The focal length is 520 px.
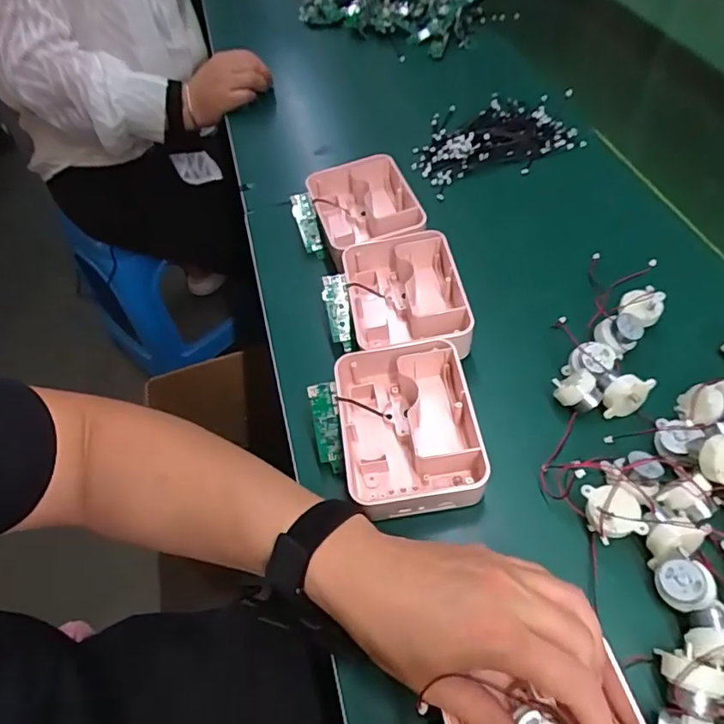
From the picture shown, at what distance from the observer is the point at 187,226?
3.694ft

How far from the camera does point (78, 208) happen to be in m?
1.16

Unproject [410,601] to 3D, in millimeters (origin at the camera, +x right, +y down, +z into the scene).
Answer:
(24, 121, 260)

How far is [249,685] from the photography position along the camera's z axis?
39.7 cm

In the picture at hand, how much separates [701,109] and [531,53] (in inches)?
13.40

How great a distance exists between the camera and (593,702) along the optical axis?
0.24 m

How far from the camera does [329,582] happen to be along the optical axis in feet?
0.91

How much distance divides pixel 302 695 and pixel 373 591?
7.67 inches

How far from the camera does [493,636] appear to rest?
0.808 ft

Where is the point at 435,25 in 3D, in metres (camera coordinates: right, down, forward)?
(0.110, -0.506, 0.777)

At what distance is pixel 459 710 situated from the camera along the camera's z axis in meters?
0.27

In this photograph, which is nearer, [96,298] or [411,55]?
[411,55]

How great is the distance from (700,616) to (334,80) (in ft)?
3.58

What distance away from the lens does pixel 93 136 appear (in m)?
0.74

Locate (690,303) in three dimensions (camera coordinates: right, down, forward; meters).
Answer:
(0.303, -0.054, 0.476)

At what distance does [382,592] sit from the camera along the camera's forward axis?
264 mm

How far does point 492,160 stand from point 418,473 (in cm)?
40.0

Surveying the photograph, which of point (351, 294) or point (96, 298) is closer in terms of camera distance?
point (351, 294)

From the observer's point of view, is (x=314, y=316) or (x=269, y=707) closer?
(x=269, y=707)

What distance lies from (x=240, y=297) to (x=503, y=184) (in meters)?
1.13

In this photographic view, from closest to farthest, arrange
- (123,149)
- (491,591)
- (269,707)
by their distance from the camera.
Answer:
(491,591) < (269,707) < (123,149)

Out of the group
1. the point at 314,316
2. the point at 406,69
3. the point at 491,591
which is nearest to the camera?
the point at 491,591

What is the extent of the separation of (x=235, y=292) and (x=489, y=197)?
1.12 m
